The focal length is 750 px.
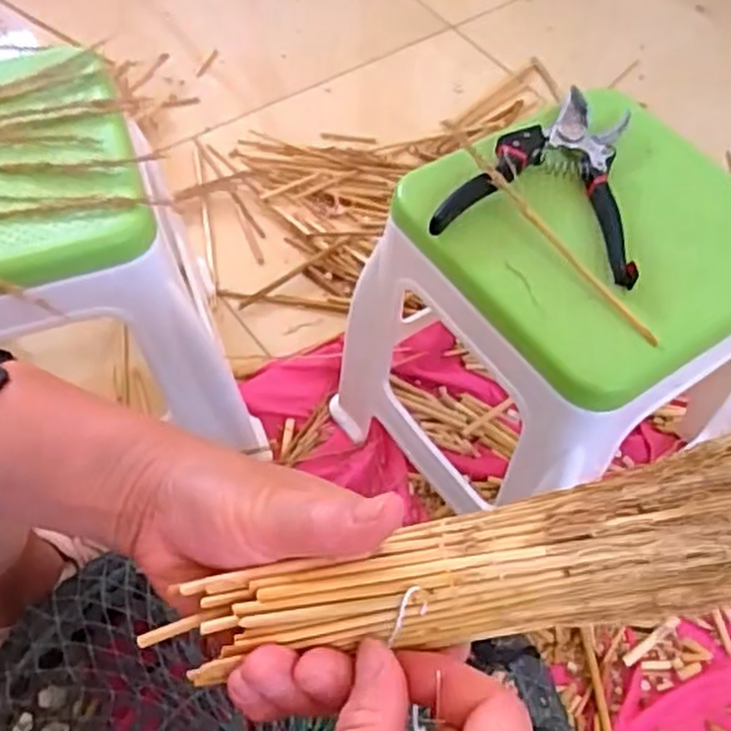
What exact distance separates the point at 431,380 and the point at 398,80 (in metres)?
0.576

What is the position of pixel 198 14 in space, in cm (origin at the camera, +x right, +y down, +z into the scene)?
(-26.4, -55.5, 125.5)

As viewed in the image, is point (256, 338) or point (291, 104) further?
point (291, 104)

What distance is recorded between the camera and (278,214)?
1006 mm

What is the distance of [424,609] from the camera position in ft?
0.754

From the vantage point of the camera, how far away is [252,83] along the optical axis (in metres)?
1.204

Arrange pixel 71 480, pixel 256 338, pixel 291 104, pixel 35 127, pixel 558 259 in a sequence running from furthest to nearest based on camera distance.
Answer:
pixel 291 104 → pixel 256 338 → pixel 35 127 → pixel 558 259 → pixel 71 480

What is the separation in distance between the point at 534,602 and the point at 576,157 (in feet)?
1.382

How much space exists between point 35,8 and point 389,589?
4.495 ft

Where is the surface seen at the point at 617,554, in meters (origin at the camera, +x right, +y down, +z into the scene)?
(0.078, 0.059, 0.226)

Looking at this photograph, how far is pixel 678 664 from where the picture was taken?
67.1 centimetres

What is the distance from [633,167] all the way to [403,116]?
0.644 meters

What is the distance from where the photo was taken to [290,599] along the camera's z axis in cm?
23.6

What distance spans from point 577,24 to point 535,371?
95.5 cm

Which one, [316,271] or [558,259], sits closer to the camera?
[558,259]

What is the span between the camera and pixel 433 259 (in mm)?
546

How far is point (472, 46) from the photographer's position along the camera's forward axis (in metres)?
1.228

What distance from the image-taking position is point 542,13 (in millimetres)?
1264

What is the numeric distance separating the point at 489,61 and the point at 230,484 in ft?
3.651

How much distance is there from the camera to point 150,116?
1.119 m

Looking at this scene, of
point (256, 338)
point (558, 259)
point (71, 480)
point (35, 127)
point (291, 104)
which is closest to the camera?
point (71, 480)

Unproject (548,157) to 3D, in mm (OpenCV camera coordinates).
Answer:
(137, -154, 567)

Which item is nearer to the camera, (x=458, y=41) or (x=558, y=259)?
(x=558, y=259)
